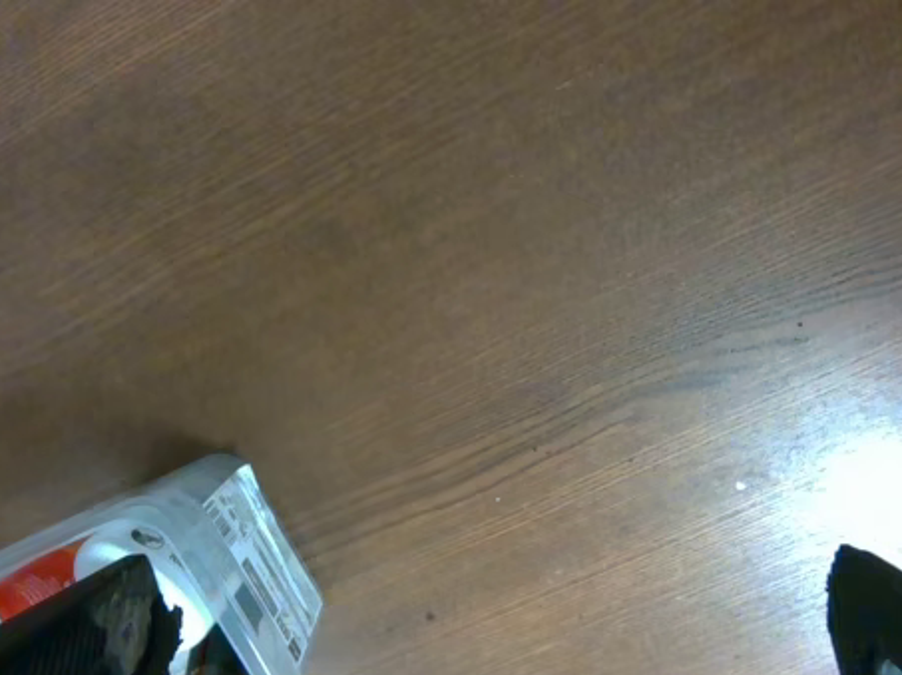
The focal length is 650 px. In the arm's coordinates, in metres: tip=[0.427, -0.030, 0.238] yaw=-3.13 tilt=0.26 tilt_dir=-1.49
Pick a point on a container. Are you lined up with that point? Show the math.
Container: pixel (194, 520)
Going straight down, the gripper lands at: (482, 342)
Gap right in the image ≈ -0.122 m
Gap up in the image ≈ -0.067 m
Image right, in the arm's axes = (cos(yaw), sin(yaw)) = (cos(-3.13), sin(-3.13)) = (-1.000, -0.012)
Image up, in the arm's axes = (-sin(yaw), cos(yaw)) = (0.012, -1.000)
Move = gap right * image right + gap up * image up = -0.122 * (-1.000, -0.012) + (-0.067) * (0.012, -1.000) = (0.121, 0.068) m
Goal = tip + move = (0.427, -0.030) + (0.121, 0.068) = (0.548, 0.038) m
Distance to move = sqrt(0.121^2 + 0.068^2) = 0.139 m
Lined up (within 0.02 m)? 0.139 >= 0.02, so no
